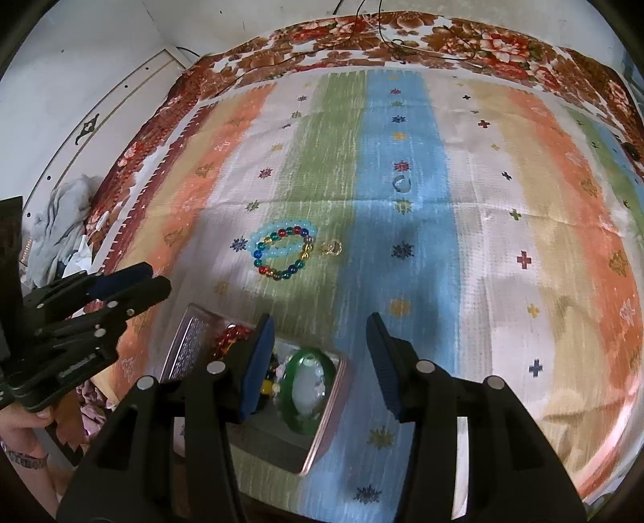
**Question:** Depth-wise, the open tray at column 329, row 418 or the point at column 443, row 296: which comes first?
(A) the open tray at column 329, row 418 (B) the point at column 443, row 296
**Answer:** (A)

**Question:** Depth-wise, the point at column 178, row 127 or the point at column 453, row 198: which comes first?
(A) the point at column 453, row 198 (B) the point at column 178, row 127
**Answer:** (A)

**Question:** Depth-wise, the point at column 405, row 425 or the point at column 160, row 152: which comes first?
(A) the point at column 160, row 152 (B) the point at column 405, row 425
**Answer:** (B)

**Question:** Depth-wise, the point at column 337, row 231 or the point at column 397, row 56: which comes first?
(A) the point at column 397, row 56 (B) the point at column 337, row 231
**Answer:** (B)

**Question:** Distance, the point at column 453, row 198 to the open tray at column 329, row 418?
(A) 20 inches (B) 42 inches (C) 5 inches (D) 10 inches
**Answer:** (D)

